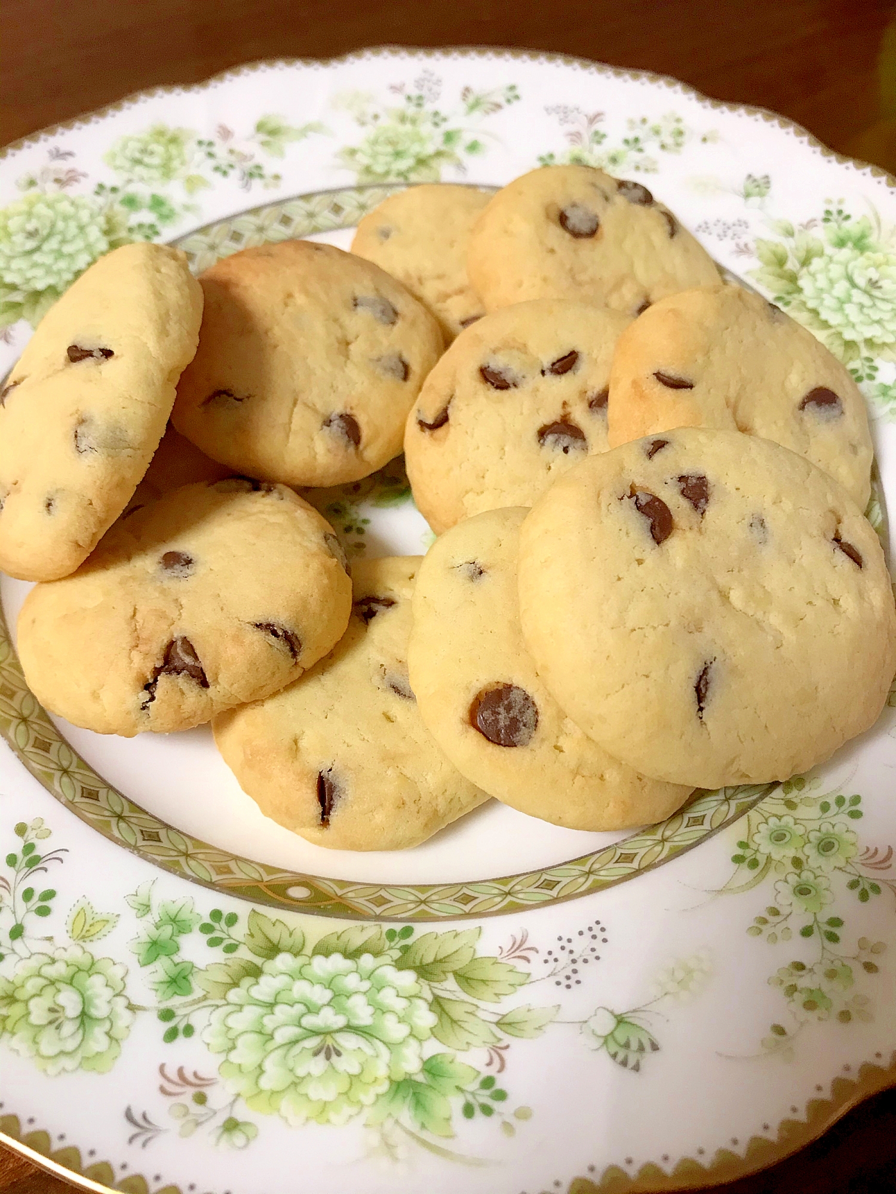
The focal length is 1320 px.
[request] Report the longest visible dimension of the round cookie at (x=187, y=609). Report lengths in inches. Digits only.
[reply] 2.5
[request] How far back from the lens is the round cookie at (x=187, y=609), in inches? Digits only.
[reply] 9.5
